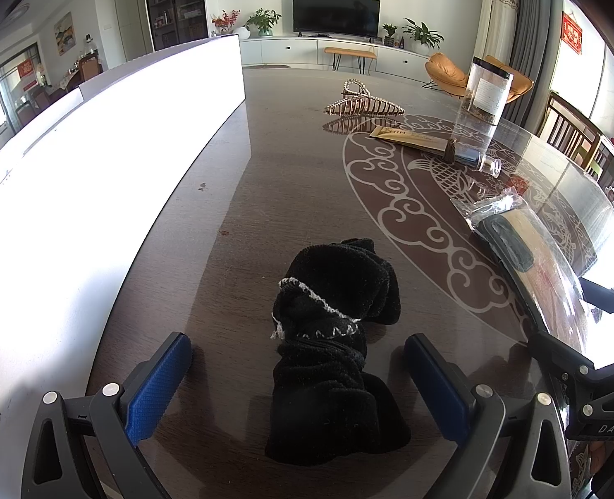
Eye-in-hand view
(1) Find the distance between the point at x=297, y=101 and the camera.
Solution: 0.321 m
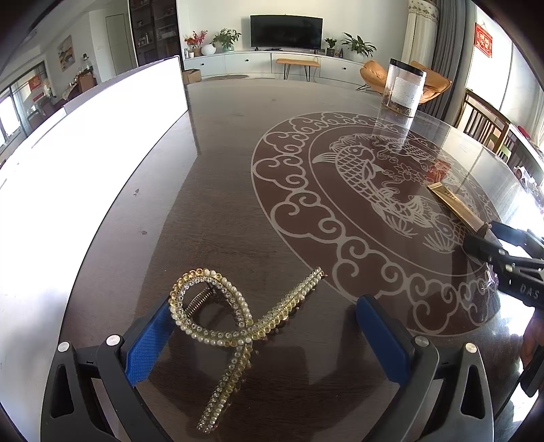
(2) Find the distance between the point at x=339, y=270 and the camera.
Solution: 0.138 m
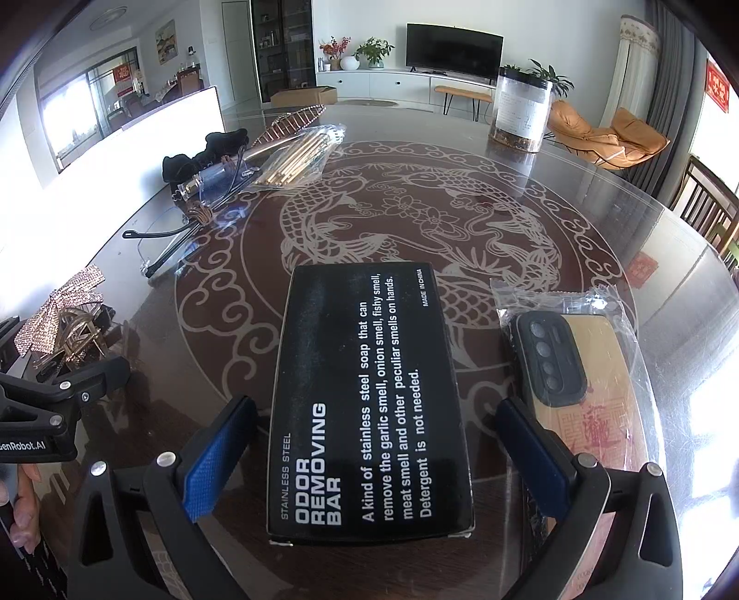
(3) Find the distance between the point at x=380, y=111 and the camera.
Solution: 0.411 m
